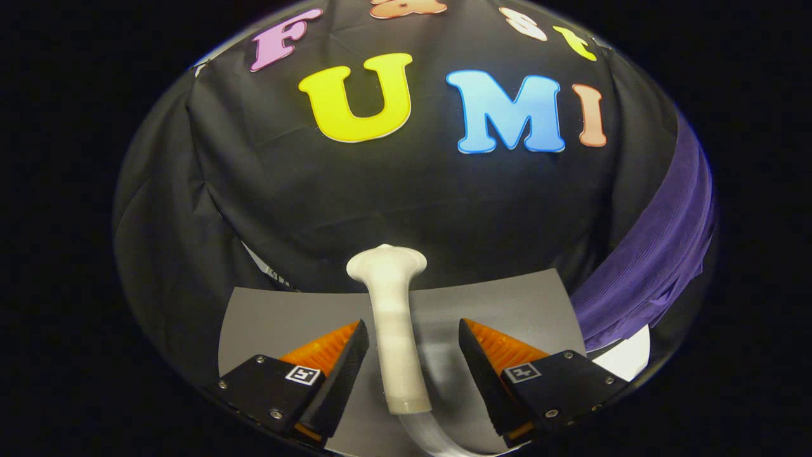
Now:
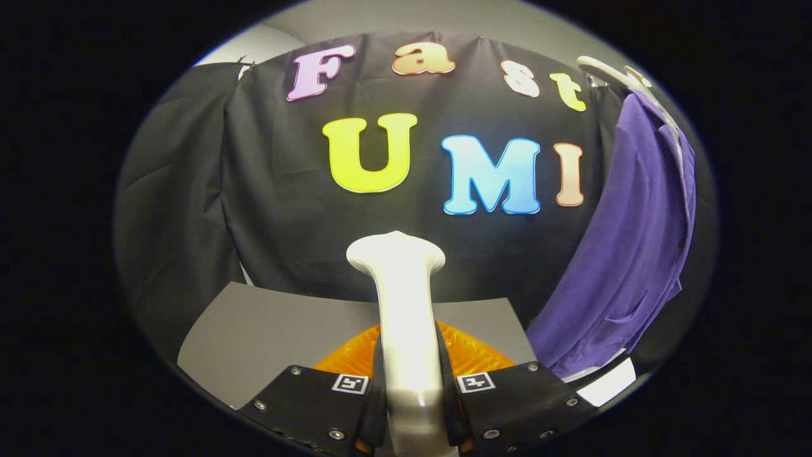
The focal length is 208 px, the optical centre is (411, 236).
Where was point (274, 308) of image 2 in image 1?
[288, 314]
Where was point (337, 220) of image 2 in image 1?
[337, 178]
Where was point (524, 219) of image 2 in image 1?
[550, 157]
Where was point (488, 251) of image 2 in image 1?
[512, 195]
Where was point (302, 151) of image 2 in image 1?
[280, 113]
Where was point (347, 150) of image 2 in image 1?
[333, 101]
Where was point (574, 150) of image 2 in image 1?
[593, 92]
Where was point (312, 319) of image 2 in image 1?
[334, 324]
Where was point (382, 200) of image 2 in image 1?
[383, 149]
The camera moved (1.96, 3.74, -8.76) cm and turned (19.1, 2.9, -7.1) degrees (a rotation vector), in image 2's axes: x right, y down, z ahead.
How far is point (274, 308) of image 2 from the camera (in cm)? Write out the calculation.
In image 1: (288, 314)
Lens distortion: too large to triangulate
Estimated depth ≈ 26.3 cm
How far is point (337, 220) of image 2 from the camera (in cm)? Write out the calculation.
In image 1: (337, 178)
Lens distortion: too large to triangulate
Estimated depth ≈ 70.2 cm
